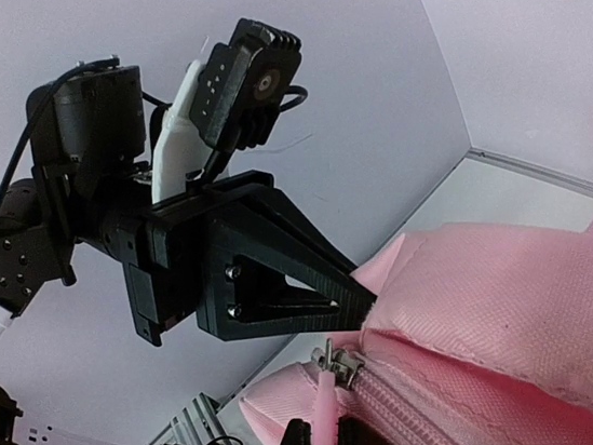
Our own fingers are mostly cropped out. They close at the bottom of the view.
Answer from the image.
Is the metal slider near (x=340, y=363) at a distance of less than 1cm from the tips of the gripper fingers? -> No.
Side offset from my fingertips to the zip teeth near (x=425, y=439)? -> Right 1.9cm.
